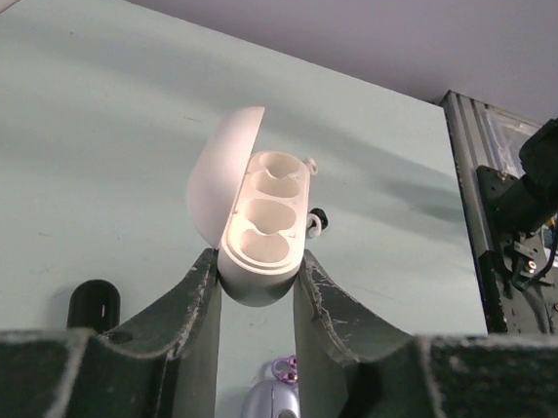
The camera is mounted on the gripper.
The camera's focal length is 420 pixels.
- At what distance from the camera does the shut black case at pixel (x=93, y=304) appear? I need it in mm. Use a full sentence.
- From the lens, the shut black case at pixel (x=93, y=304) is about 334 mm away.
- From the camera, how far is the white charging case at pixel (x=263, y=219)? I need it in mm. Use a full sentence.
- The white charging case at pixel (x=263, y=219) lies at roughly 133 mm from the camera.
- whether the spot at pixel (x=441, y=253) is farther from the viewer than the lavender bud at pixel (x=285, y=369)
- yes
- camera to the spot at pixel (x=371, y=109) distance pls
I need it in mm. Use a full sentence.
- The z-distance from the camera to the spot at pixel (x=371, y=109) is 680 mm.
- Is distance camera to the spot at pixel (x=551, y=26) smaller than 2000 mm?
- yes
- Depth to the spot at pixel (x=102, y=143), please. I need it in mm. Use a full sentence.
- Along the camera's viewing axis, the spot at pixel (x=102, y=143) is 477 mm out.
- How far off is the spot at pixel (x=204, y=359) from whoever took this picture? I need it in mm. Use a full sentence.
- As far as I can tell, the spot at pixel (x=204, y=359) is 89 mm from the camera.
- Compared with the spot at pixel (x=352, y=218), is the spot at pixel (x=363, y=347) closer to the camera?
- yes
